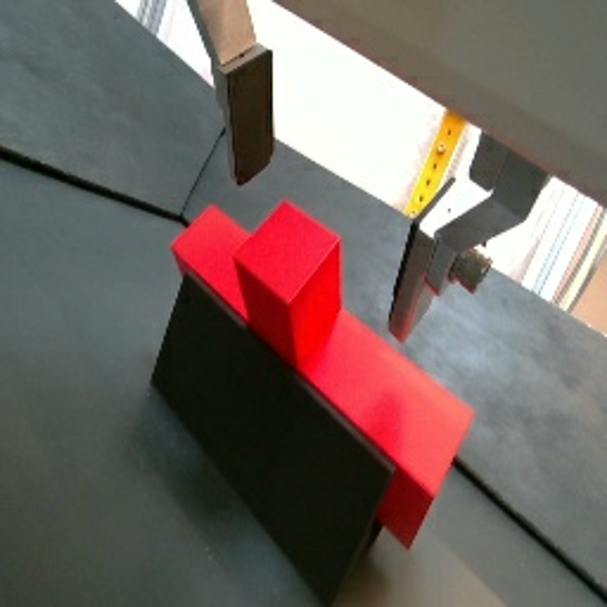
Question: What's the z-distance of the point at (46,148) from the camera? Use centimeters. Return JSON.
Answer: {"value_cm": 36.7}

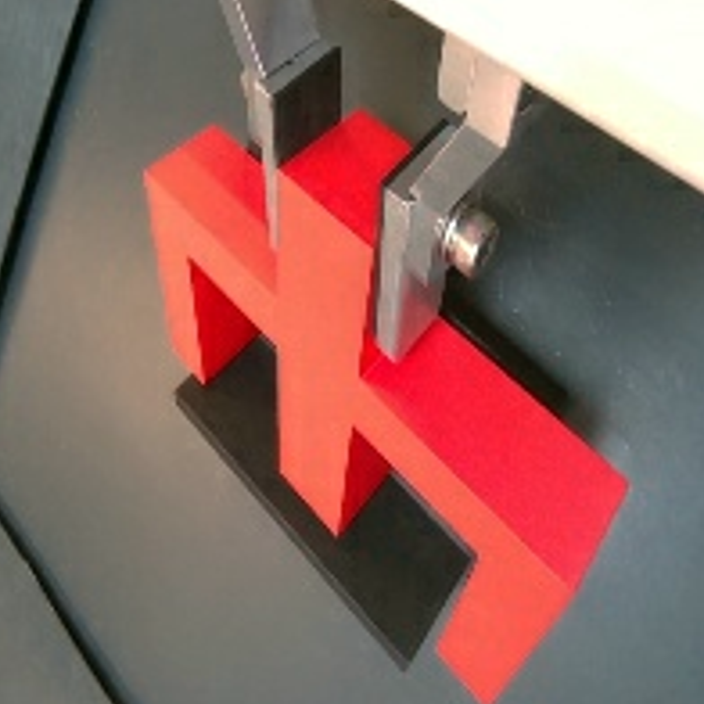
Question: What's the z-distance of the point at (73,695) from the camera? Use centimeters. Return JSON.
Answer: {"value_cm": 28.4}

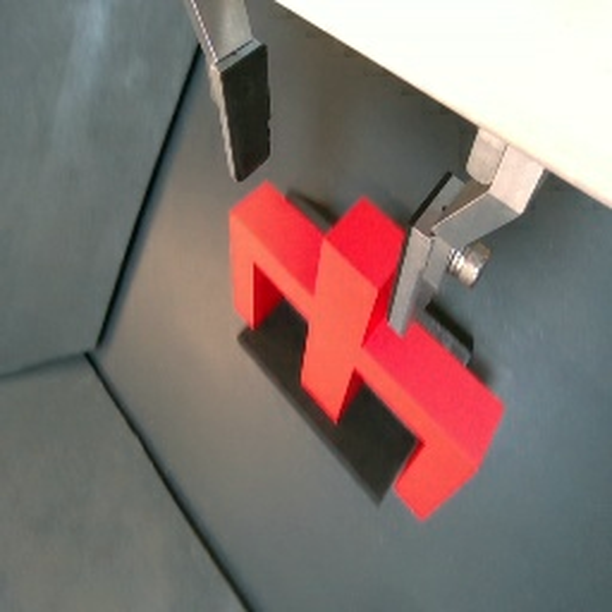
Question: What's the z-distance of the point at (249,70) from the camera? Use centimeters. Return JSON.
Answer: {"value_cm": 14.2}

